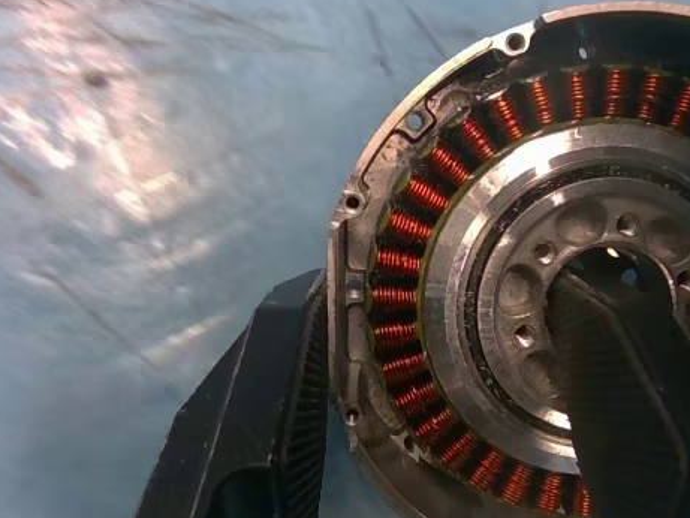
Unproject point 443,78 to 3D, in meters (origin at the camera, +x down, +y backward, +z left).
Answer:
(-0.029, -0.092, -0.016)

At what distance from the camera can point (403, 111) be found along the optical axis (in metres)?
0.10

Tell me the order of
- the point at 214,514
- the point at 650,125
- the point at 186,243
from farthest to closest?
the point at 186,243
the point at 650,125
the point at 214,514

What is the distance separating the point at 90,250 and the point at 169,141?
0.03 m

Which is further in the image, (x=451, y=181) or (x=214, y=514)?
(x=451, y=181)

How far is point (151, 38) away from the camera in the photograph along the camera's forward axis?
121 mm

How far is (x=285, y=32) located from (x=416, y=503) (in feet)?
0.32

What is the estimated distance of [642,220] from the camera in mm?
102

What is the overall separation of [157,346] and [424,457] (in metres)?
0.05

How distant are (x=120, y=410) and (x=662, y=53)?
112 mm

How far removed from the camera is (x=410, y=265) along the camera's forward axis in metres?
0.10

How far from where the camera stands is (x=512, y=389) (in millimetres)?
105

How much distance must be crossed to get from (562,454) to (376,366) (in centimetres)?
3.7

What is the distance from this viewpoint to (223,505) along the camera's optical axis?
0.206ft

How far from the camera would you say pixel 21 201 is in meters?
0.11

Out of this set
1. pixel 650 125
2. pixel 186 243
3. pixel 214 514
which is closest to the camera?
pixel 214 514

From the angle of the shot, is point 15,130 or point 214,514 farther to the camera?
point 15,130

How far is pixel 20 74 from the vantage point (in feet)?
0.38

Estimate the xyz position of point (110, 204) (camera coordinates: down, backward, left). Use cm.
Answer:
(-1.1, -11.5, 4.5)

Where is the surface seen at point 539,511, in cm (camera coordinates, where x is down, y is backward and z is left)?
(4.4, -10.4, -3.4)

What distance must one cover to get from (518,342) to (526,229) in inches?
0.79

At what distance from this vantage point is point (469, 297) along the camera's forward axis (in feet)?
0.34
